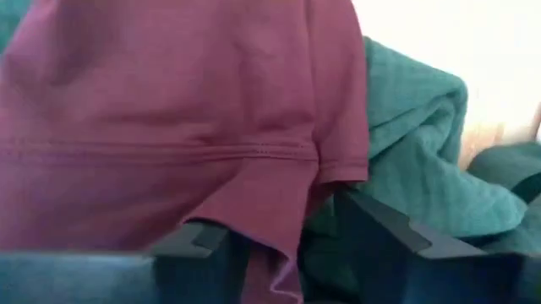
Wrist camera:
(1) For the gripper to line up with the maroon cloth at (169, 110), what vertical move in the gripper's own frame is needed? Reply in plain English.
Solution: In the end effector frame, the vertical misalignment between the approach axis and the maroon cloth at (169, 110) is 3.7 centimeters up.
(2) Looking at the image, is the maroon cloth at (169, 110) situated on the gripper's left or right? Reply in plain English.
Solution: Relative to the gripper, the maroon cloth at (169, 110) is on the left.
